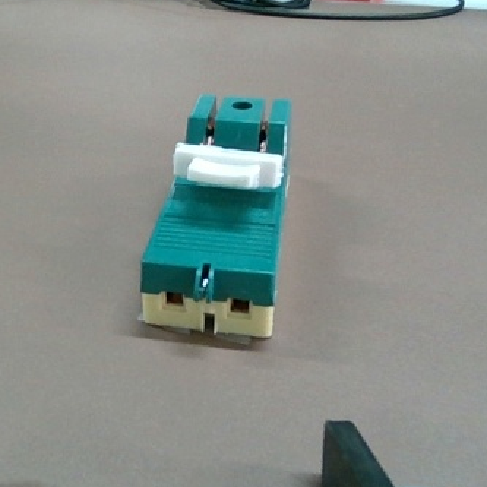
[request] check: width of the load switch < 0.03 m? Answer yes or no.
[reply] No.
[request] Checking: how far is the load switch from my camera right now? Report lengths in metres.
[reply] 0.198 m.
